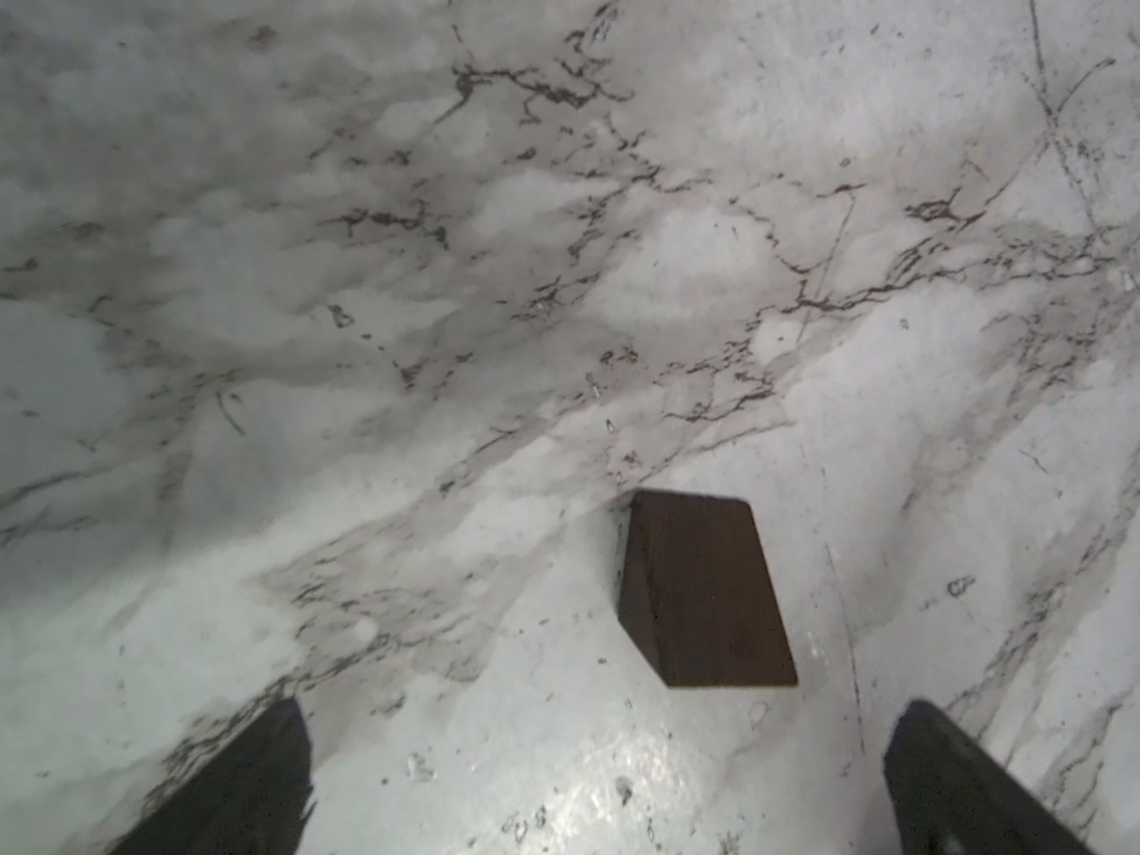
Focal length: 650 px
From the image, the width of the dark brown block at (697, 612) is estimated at 3.2cm.
